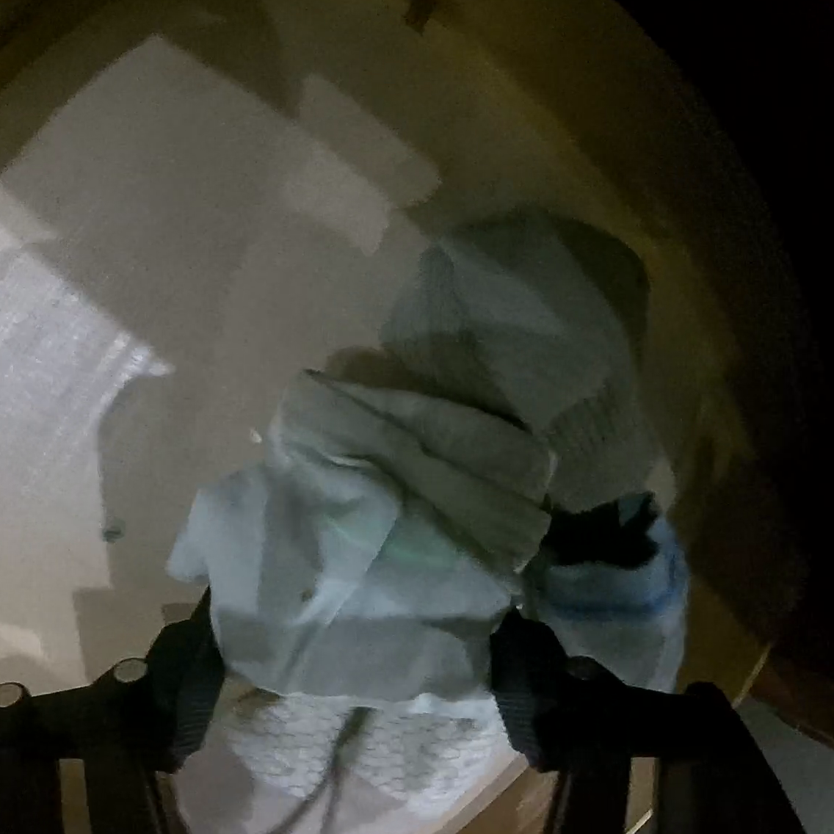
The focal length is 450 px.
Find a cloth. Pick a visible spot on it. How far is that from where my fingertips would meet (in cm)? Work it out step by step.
Where the fingertips would meet: pixel (357, 584), depth ≈ 13.1 cm
Cloth: pixel (362, 561), depth ≈ 9.0 cm
Ahead = object depth - fingertip depth = 9.0 - 13.1 = -4.1 cm
Right of the fingertips ≈ 0.1 cm
Down from the fingertips ≈ -1.6 cm
Distance = √(ahead² + right² + down²) = √((-4.1)² + 0.1² + (-1.6)²) = 4.4 cm
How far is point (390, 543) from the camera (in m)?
0.092
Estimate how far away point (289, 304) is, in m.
0.132
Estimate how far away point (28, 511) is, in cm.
11.8
